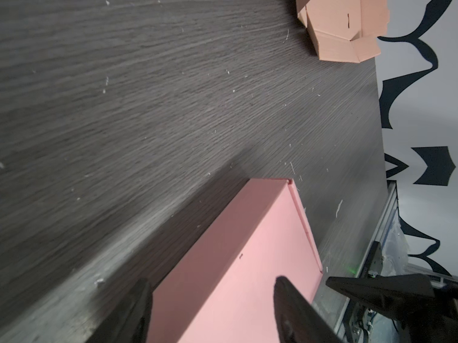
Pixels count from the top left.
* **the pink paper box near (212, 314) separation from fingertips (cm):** 2.3
